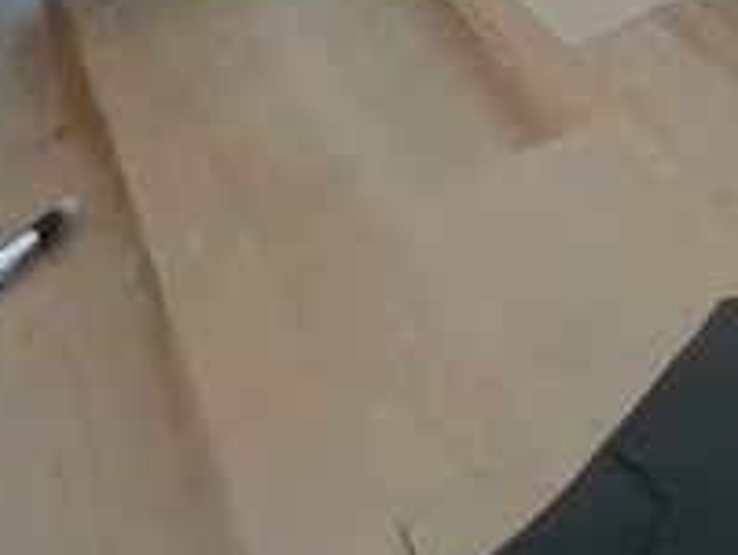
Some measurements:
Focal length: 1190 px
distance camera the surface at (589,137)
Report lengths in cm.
22.7 centimetres
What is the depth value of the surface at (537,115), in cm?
23.6 centimetres
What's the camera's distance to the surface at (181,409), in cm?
21.0 centimetres
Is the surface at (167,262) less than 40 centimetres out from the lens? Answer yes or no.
Yes
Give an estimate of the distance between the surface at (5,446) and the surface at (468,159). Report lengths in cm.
9.2 centimetres
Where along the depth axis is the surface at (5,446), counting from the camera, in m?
0.217 metres
